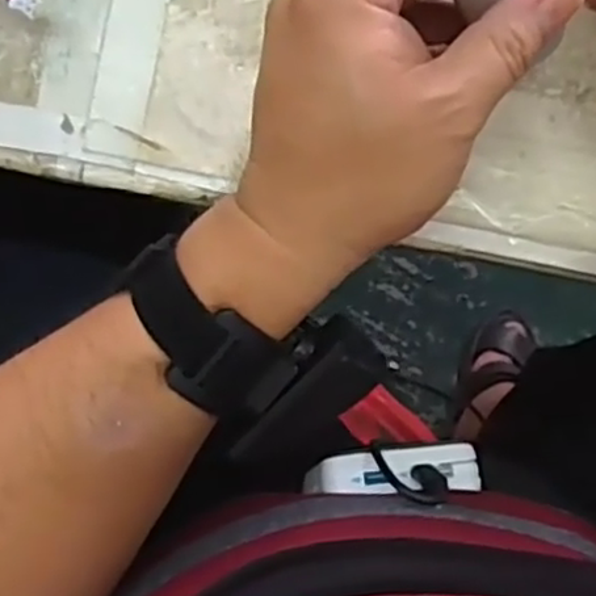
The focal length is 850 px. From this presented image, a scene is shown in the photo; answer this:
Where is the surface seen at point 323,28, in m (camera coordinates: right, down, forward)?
(0.008, -0.086, 0.269)

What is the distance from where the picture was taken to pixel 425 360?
1086mm

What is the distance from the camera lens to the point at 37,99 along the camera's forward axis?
35.6 centimetres

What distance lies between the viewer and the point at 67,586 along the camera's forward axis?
0.308 meters

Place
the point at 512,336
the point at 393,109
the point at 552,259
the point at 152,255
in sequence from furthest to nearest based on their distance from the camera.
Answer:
the point at 512,336 > the point at 552,259 > the point at 152,255 > the point at 393,109

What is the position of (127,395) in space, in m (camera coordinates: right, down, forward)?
(-0.058, 0.033, 0.295)

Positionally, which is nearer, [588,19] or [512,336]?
[588,19]

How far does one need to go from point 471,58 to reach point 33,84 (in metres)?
0.188

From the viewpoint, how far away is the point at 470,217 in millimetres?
348

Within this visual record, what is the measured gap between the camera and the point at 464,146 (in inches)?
11.00

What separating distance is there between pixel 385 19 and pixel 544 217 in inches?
4.71

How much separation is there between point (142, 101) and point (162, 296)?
96 millimetres

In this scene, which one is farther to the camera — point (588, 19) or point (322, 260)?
point (588, 19)

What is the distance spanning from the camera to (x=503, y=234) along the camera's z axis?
346mm

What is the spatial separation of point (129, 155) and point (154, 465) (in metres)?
0.129

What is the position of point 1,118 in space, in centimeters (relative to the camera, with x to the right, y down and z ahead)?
(-12.5, -7.6, 35.8)

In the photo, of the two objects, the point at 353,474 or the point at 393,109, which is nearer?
the point at 393,109

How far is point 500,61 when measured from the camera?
10.78 inches

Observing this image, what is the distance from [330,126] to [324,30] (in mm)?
31

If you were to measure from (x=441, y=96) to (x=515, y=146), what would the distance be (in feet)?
0.286

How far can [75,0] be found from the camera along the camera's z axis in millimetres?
353

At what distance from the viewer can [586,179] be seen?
344 millimetres

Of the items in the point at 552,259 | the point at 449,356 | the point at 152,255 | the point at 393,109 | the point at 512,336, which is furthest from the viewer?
the point at 449,356
